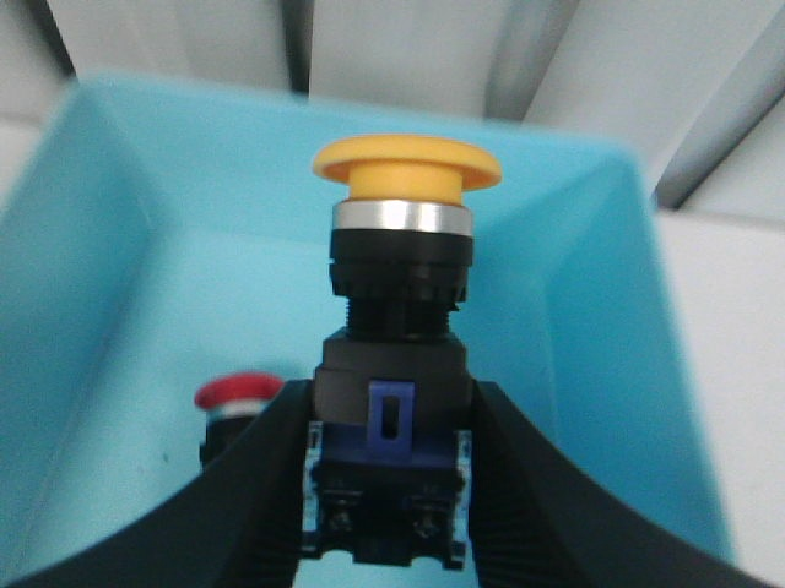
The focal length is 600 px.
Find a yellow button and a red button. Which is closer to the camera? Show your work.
Yellow button: pixel (383, 165), depth ≈ 11.5 cm
Red button: pixel (249, 385), depth ≈ 24.8 cm
Compare the depths: 11.5 < 24.8
Closer to the camera: yellow button
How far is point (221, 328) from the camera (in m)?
0.298
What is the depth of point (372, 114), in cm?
25.3
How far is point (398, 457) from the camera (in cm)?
9.9
